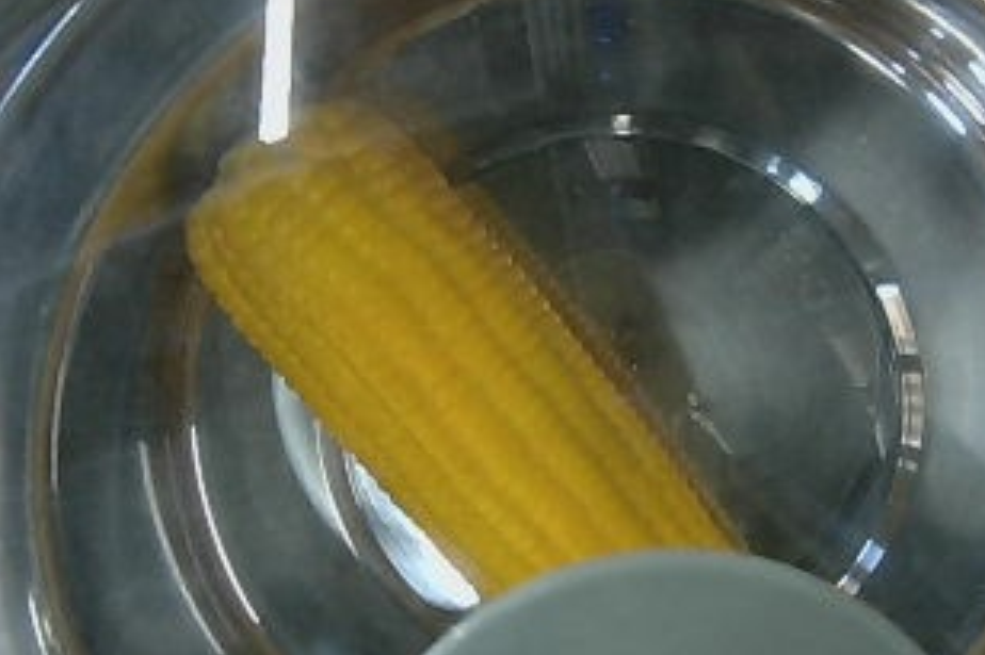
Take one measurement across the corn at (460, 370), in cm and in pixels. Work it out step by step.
Real size ≈ 4.8 cm
Edge pixels: (359, 459), (549, 293)
Apparent size = √((549 − 359)² + (459 − 293)²) = 252 px
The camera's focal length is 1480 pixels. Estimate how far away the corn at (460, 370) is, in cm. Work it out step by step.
Depth = focal length × real size / apparent size = 1480 × 4.8 / 252 = 28.2 cm
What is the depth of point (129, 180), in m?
0.221
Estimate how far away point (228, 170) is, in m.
0.268
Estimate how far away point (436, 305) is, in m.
0.271
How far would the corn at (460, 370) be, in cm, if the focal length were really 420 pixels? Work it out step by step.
Depth = focal length × real size / apparent size = 420 × 4.8 / 252 = 8.0 cm
